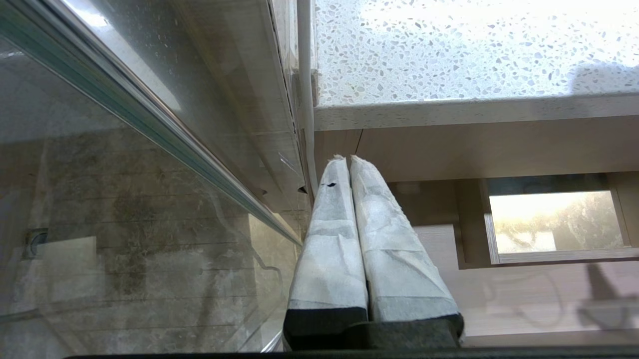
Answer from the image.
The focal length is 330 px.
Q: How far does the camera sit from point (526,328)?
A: 70.0 cm
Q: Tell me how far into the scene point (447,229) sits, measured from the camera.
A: 73.9 cm
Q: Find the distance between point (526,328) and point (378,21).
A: 75.0 cm
